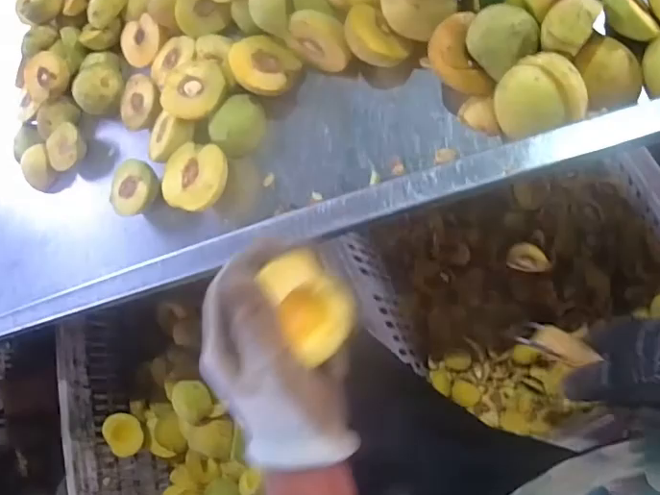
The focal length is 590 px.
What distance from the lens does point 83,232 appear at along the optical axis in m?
0.66

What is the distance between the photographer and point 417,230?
0.76 meters

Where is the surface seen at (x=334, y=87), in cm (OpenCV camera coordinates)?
(0.4, -14.3, 51.6)

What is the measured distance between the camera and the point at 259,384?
31.2 centimetres

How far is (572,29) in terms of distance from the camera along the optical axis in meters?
0.38

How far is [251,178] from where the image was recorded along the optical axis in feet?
1.87

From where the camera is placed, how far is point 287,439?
32.2 centimetres

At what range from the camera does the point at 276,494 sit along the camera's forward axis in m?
0.34

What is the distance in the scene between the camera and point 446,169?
16.59 inches

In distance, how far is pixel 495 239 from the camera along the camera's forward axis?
2.251 feet
